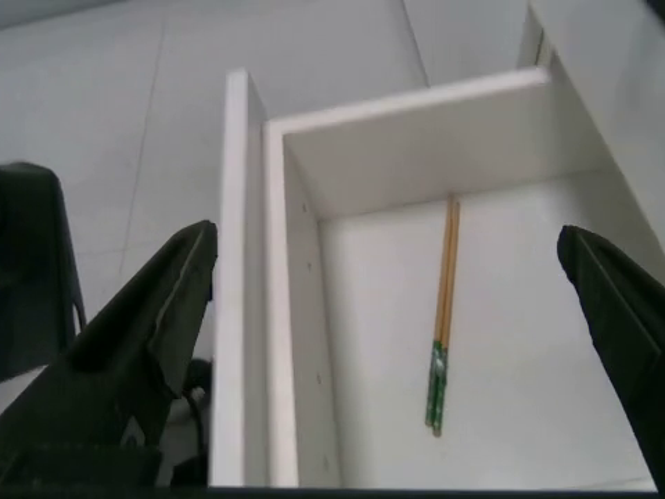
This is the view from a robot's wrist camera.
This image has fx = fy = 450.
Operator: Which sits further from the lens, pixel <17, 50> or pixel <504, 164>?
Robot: pixel <17, 50>
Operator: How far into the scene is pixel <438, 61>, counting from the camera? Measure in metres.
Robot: 0.774
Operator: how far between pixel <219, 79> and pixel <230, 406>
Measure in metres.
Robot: 1.217
